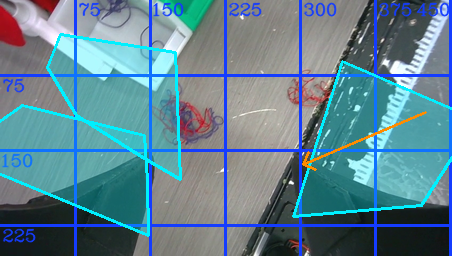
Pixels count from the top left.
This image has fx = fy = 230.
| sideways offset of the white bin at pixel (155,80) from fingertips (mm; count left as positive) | 115 |
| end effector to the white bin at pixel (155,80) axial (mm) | 228 |
